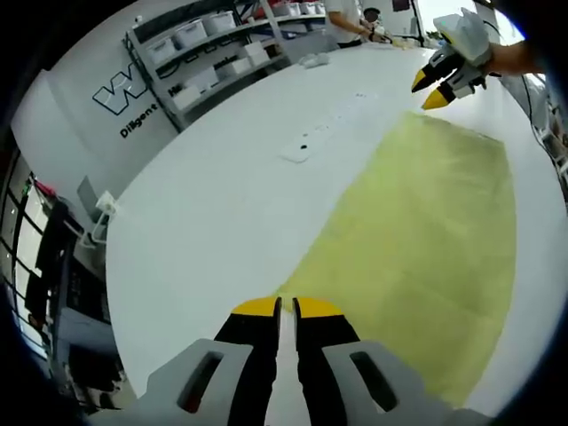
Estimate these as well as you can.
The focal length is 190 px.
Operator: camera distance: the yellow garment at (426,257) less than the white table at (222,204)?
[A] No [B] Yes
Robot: [B] Yes
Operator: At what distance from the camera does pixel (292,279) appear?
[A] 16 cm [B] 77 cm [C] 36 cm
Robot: [A] 16 cm
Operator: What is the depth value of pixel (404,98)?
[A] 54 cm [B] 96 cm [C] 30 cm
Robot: [C] 30 cm
